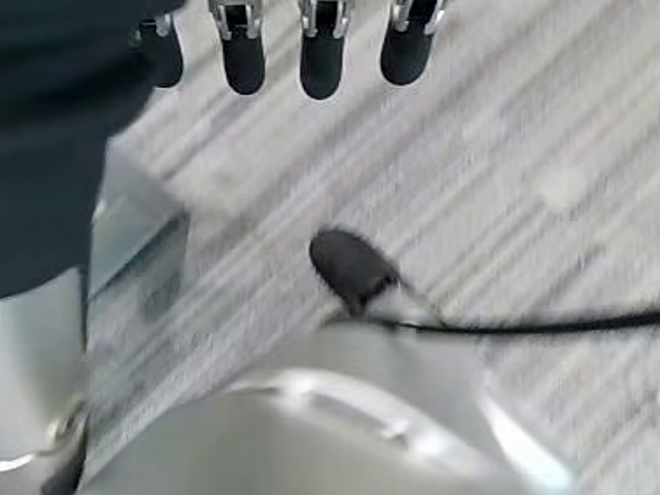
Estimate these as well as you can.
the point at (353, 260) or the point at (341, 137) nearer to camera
The point at (353, 260)
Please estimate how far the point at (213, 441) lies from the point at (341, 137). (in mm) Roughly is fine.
488 millimetres
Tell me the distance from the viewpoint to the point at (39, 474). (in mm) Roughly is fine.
90 millimetres
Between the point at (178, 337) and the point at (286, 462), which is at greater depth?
The point at (178, 337)
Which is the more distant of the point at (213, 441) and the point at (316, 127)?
The point at (316, 127)
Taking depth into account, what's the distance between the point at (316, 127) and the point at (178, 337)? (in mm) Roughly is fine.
290 millimetres
